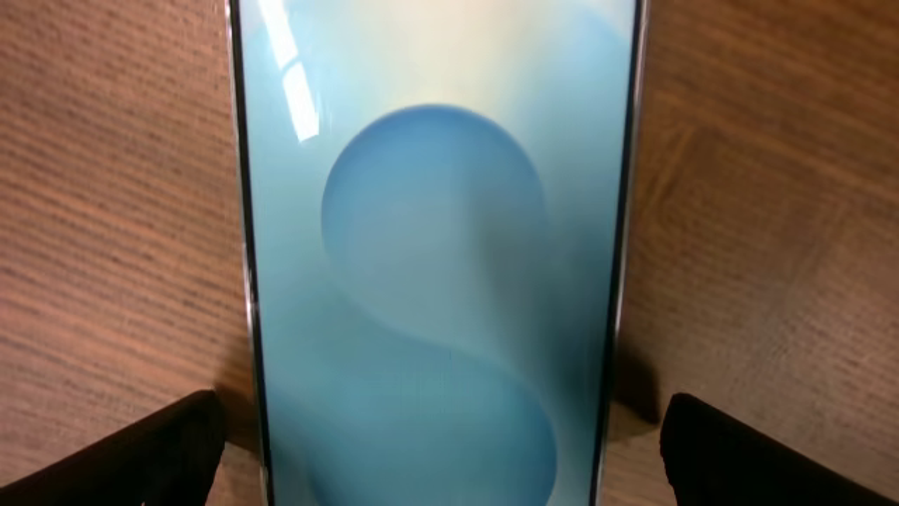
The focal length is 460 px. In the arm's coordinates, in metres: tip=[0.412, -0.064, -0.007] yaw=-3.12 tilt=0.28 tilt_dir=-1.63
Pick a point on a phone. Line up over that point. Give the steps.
Phone: pixel (436, 113)
Going straight down, the gripper lands at: (445, 416)
Gap right in the picture ≈ -0.002 m
Gap up in the picture ≈ 0.061 m
Picture right, in the arm's axes = (cos(yaw), sin(yaw)) = (cos(-3.12), sin(-3.12)) = (-1.000, -0.022)
Picture up, in the arm's axes = (-sin(yaw), cos(yaw)) = (0.022, -1.000)
Move = gap right * picture right + gap up * picture up = -0.002 * (-1.000, -0.022) + 0.061 * (0.022, -1.000) = (0.003, -0.061) m
Target = tip + move = (0.412, -0.064) + (0.003, -0.061) = (0.415, -0.125) m
Distance to move = sqrt(0.003^2 + (-0.061)^2) = 0.061 m
Lined up before moving (within 0.02 m)? 0.061 >= 0.02, so no
